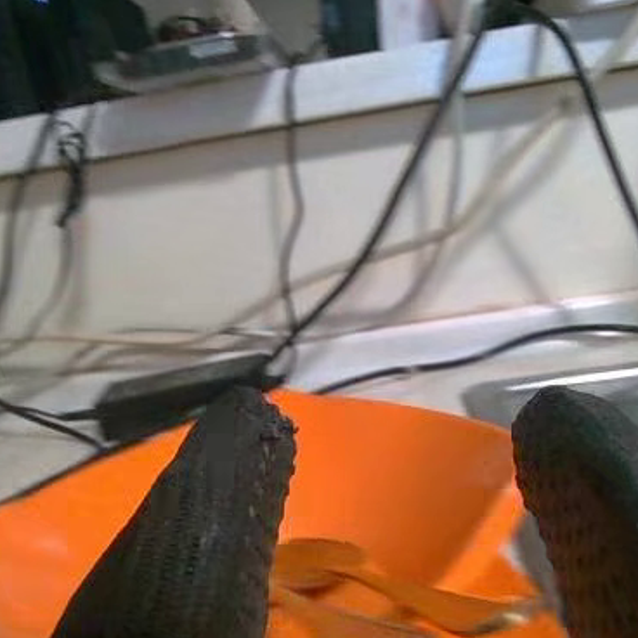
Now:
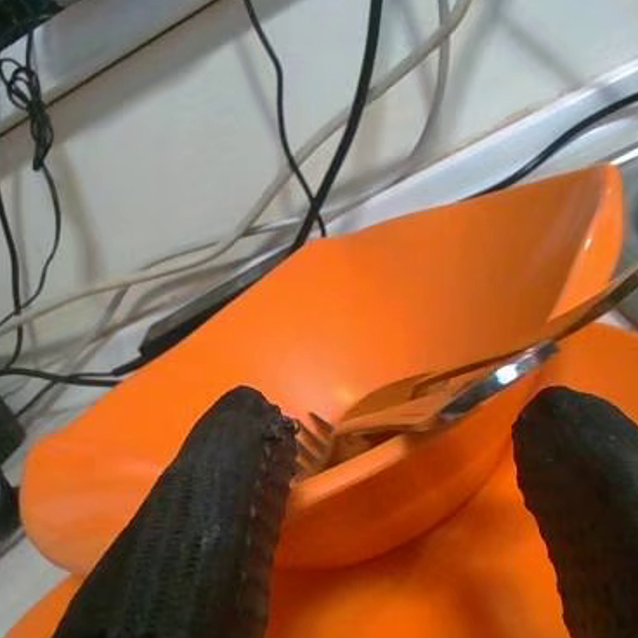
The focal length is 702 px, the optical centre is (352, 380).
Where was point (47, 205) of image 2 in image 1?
[54, 248]
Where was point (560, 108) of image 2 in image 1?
[525, 315]
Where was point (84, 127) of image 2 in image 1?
[113, 192]
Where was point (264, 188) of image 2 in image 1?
[254, 300]
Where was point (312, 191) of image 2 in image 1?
[296, 319]
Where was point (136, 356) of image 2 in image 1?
[88, 407]
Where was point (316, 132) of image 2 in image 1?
[315, 270]
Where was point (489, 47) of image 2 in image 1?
[480, 246]
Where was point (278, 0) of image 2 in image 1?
[319, 149]
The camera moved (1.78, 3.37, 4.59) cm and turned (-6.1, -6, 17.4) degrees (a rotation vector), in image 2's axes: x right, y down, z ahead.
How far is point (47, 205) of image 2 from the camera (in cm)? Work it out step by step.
Same point in image 1: (54, 248)
Lens distortion: small
With the camera's turn undone = (54, 248) rotated by (6.1, 6, -17.4) degrees = (96, 260)
Disparity in y = 260 − 205 = 55 px
Pixels from centre = 260 − 380 = -120 px
Depth = (focal length × move down − pixels from centre × move ahead) ÷ disparity = (702 × 3.37 − (-120) × 4.59) ÷ 55 = (2365.74 − (-550.8)) ÷ 55 = 2916.54 ÷ 55 = 53.0 cm
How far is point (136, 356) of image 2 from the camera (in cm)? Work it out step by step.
Same point in image 1: (88, 407)
Lens distortion: small
With the camera's turn undone = (88, 407) rotated by (6.1, 6, -17.4) degrees = (177, 398)
Disparity in y = 398 − 356 = 42 px
Pixels from centre = 398 − 380 = 18 px
Depth = (focal length × move down − pixels from centre × move ahead) ÷ disparity = (702 × 3.37 − 18 × 4.59) ÷ 42 = (2365.74 − 82.62) ÷ 42 = 2283.12 ÷ 42 = 54.4 cm
